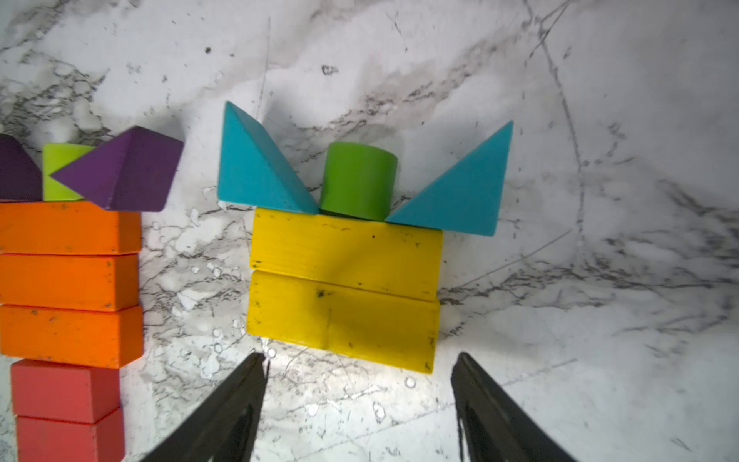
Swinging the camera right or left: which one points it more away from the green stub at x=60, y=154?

right

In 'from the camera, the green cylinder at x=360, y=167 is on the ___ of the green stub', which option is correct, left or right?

right

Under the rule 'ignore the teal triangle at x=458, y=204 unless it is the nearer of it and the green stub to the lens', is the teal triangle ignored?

no

